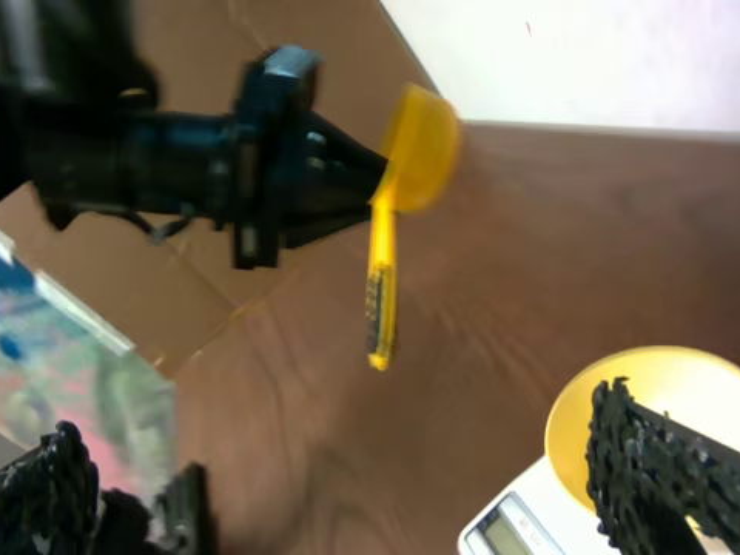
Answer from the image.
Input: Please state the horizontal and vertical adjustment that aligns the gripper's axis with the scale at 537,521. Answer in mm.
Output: right 153 mm, then down 237 mm
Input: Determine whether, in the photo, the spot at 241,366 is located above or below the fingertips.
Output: above
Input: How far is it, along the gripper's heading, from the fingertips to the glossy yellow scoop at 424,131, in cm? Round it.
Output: approximately 18 cm
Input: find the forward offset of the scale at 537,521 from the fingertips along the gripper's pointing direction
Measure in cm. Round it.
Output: approximately 18 cm
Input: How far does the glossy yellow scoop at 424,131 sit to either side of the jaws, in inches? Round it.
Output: right 2 in
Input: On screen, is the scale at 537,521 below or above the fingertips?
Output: below
